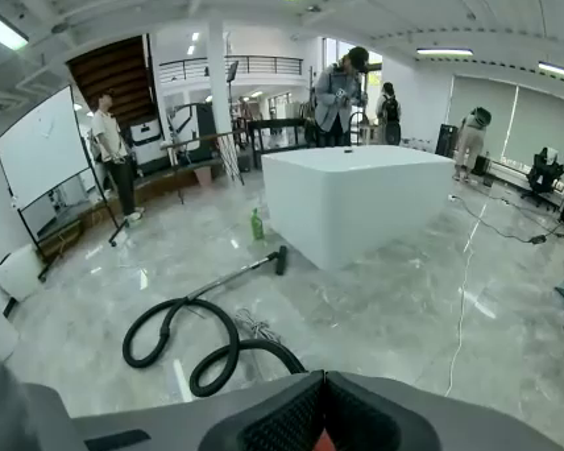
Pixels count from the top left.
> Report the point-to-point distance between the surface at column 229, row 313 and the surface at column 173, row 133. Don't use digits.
three hundred eighty-two centimetres
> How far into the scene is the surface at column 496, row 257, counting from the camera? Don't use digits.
one hundred one centimetres
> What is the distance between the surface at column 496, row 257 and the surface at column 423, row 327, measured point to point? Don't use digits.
one hundred ten centimetres
